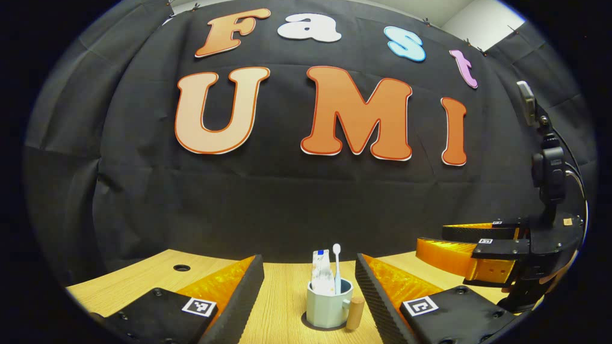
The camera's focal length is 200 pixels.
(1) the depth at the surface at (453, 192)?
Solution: 62.4 centimeters
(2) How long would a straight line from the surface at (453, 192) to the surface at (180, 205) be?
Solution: 103.0 centimeters
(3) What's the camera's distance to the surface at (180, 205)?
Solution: 52.7 centimeters
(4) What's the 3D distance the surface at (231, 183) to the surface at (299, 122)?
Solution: 28.8 centimeters
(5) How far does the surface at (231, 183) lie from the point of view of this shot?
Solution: 54.0 centimeters
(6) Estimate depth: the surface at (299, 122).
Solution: 54.5 centimeters
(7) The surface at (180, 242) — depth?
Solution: 54.2 centimeters
